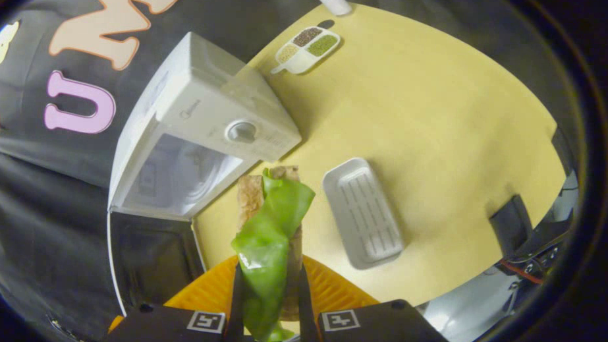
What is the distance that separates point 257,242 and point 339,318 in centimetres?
6.3

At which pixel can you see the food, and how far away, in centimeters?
(271, 238), 10.8 centimeters

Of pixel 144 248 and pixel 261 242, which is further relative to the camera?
pixel 144 248

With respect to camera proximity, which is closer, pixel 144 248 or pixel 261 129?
pixel 261 129

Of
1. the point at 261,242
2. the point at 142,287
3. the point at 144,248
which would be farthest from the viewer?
the point at 144,248

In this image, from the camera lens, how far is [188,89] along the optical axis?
201 millimetres

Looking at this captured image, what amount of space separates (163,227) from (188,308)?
19.03 inches

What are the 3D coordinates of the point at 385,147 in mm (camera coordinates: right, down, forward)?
(130, -41, 315)

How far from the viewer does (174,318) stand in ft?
0.16

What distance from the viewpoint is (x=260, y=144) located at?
0.34 meters

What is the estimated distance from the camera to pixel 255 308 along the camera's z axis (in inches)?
3.58

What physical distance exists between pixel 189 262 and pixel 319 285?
485 mm

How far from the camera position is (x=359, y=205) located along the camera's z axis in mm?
297

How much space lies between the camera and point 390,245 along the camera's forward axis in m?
0.26

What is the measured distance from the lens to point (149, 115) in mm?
235

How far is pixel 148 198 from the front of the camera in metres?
0.43

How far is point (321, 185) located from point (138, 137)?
0.31 meters

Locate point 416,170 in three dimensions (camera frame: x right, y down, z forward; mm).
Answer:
(167, -1, 281)
